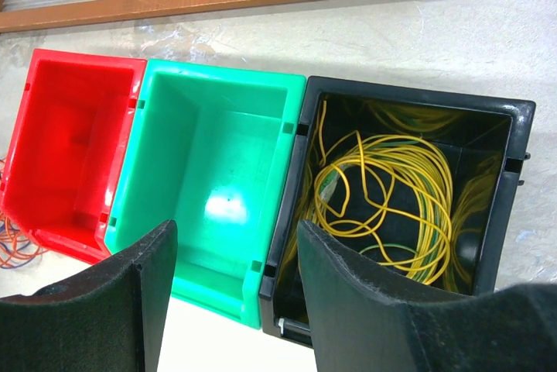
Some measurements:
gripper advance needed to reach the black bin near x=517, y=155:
4.0 cm
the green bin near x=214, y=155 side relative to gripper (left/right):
Left
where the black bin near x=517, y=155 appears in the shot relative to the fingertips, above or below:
Above
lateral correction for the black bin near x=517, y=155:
Right
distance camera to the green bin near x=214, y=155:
30.9 cm
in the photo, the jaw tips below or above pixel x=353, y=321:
Above
